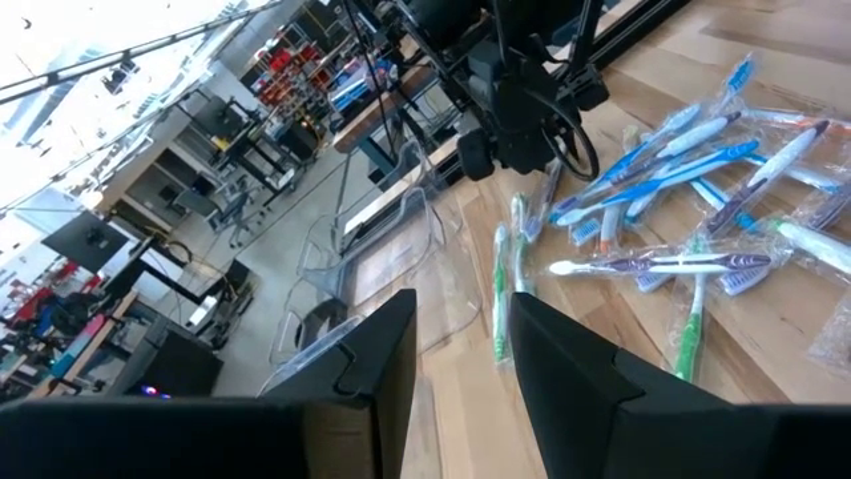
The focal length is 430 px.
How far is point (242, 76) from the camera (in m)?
5.64
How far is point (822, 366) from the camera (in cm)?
25.2
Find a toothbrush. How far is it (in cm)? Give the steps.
Position in the image: (795, 147)
Endpoints: (708, 228), (825, 120)
Apparent size = sqrt((825 - 708)^2 + (228 - 120)^2) = 159 px
Real size: about 12.0 cm
Depth = focal length * real size / apparent size = 430 * 12.0 / 159 = 32.5 cm
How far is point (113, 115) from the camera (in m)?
5.18
